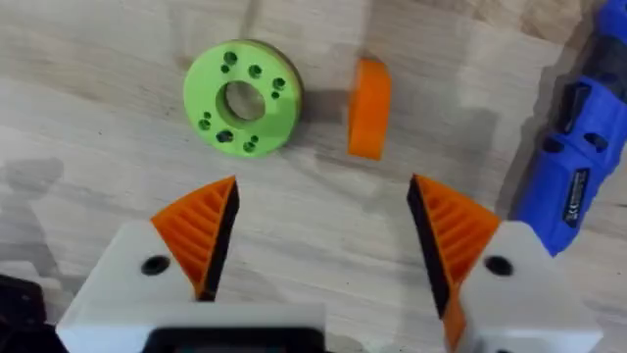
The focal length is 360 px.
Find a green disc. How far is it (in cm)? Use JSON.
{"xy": [242, 60], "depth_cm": 25.4}
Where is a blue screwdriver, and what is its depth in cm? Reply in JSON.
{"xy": [578, 160], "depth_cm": 25.1}
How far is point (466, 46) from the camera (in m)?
0.259
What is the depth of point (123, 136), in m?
0.312
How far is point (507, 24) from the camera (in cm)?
25.0
